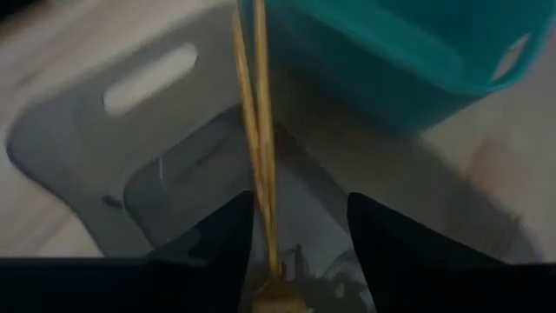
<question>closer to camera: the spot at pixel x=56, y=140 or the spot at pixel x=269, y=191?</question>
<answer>The spot at pixel x=269, y=191</answer>
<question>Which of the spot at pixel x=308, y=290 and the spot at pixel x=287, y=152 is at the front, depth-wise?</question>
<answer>The spot at pixel x=308, y=290</answer>
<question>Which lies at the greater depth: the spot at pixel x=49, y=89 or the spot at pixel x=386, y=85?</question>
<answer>The spot at pixel x=49, y=89</answer>
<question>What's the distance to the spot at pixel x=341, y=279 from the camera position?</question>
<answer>0.174 m</answer>
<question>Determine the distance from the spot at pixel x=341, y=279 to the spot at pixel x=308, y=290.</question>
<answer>0.022 m</answer>
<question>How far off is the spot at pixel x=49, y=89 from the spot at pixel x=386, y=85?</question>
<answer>0.243 m</answer>
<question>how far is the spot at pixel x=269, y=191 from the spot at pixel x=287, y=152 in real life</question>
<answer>0.070 m</answer>
